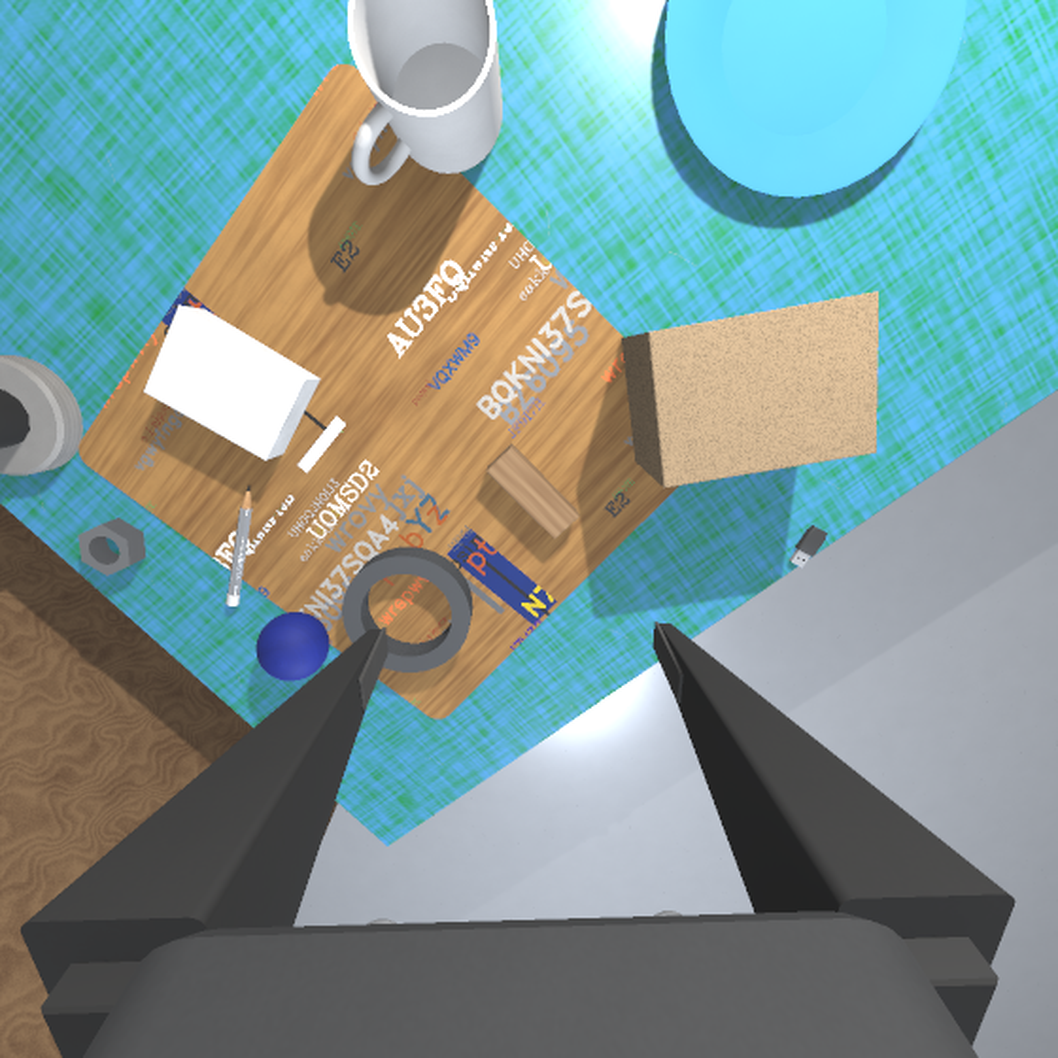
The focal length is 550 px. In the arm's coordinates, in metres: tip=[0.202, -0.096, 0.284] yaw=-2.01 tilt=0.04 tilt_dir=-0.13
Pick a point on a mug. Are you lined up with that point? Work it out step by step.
Mug: at (427, 74)
Where the gripper would land: (522, 468)
Offset right in the picture ~ -0.059 m
Offset up in the picture ~ 0.262 m
Picture right, in the arm's axes = (cos(yaw), sin(yaw)) = (cos(-2.01), sin(-2.01)) = (-0.425, -0.905)
Picture up, in the arm's axes = (-sin(yaw), cos(yaw)) = (0.905, -0.425)
Move = offset right * picture right + offset up * picture up = -0.059 * (-0.425, -0.905) + 0.262 * (0.905, -0.425) = (0.262, -0.058) m
New position = tip + move = (0.202, -0.096) + (0.262, -0.058) = (0.464, -0.154) m
Length of the move = sqrt(0.262**2 + (-0.058)**2) = 0.268 m
Lined up (within 0.02 m)? 0.268 >= 0.02, so no
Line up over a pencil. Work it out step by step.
Pencil: at (240, 550)
Where the gripper would land: (522, 468)
Offset right in the picture ~ -0.235 m
Offset up in the picture ~ -0.069 m
Picture right, in the arm's axes = (cos(yaw), sin(yaw)) = (cos(-2.01), sin(-2.01)) = (-0.425, -0.905)
Picture up, in the arm's axes = (-sin(yaw), cos(yaw)) = (0.905, -0.425)
Move = offset right * picture right + offset up * picture up = -0.235 * (-0.425, -0.905) + (-0.069) * (0.905, -0.425) = (0.037, 0.242) m
New position = tip + move = (0.202, -0.096) + (0.037, 0.242) = (0.239, 0.146) m
Length of the move = sqrt(0.037**2 + 0.242**2) = 0.245 m
Already lined up (within 0.02 m)? 0.245 >= 0.02, so no
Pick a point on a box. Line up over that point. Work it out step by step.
Box: at (754, 392)
Where the gripper would land: (522, 468)
Offset right in the picture ~ 0.143 m
Offset up in the picture ~ 0.060 m
Picture right, in the arm's axes = (cos(yaw), sin(yaw)) = (cos(-2.01), sin(-2.01)) = (-0.425, -0.905)
Picture up, in the arm's axes = (-sin(yaw), cos(yaw)) = (0.905, -0.425)
Move = offset right * picture right + offset up * picture up = 0.143 * (-0.425, -0.905) + 0.060 * (0.905, -0.425) = (-0.006, -0.155) m
New position = tip + move = (0.202, -0.096) + (-0.006, -0.155) = (0.196, -0.251) m
Length of the move = sqrt((-0.006)**2 + (-0.155)**2) = 0.155 m
Already lined up (within 0.02 m)? 0.155 >= 0.02, so no
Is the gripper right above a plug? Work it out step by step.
Plug: at (807, 545)
Where the gripper would land: (522, 468)
Offset right in the picture ~ 0.238 m
Offset up in the picture ~ -0.072 m
Picture right, in the arm's axes = (cos(yaw), sin(yaw)) = (cos(-2.01), sin(-2.01)) = (-0.425, -0.905)
Picture up, in the arm's axes = (-sin(yaw), cos(yaw)) = (0.905, -0.425)
Move = offset right * picture right + offset up * picture up = 0.238 * (-0.425, -0.905) + (-0.072) * (0.905, -0.425) = (-0.166, -0.185) m
New position = tip + move = (0.202, -0.096) + (-0.166, -0.185) = (0.036, -0.281) m
Length of the move = sqrt((-0.166)**2 + (-0.185)**2) = 0.249 m
Lined up (within 0.02 m)? 0.249 >= 0.02, so no
